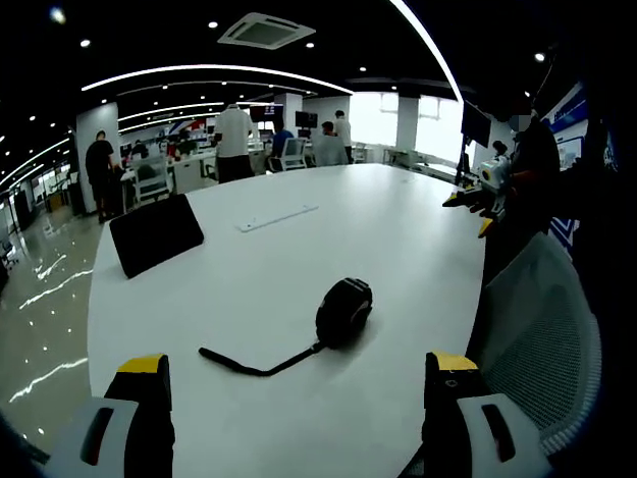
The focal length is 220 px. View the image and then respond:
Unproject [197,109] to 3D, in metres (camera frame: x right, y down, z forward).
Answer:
(-3.843, -4.274, 5.266)

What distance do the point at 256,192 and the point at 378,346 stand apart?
781 millimetres

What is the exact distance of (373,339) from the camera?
286 mm

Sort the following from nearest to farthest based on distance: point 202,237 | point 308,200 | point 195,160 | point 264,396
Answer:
point 264,396
point 202,237
point 308,200
point 195,160

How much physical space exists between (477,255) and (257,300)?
60.1cm

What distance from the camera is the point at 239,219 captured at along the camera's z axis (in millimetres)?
624

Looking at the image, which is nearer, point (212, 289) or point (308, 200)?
point (212, 289)

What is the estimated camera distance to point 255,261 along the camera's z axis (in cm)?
44.2

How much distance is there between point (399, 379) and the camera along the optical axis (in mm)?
227

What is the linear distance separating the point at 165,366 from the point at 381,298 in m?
0.349

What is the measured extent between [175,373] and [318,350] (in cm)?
20.6

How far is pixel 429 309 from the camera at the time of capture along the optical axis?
33.8cm

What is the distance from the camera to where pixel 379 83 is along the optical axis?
482.5cm

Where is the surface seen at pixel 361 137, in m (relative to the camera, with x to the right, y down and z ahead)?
(1.301, -3.060, 5.886)

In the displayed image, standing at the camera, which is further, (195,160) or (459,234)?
(195,160)

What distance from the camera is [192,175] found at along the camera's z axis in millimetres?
3091

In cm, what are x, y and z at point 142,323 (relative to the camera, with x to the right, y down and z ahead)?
(-30.3, 14.2, 25.8)

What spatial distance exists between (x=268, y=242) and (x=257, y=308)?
0.708 feet

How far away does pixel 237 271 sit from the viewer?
0.410 m

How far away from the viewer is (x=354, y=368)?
245 mm

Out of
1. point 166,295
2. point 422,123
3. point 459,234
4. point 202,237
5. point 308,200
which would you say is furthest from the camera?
point 422,123

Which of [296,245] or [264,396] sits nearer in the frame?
[264,396]

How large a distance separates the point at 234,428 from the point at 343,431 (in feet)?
0.406
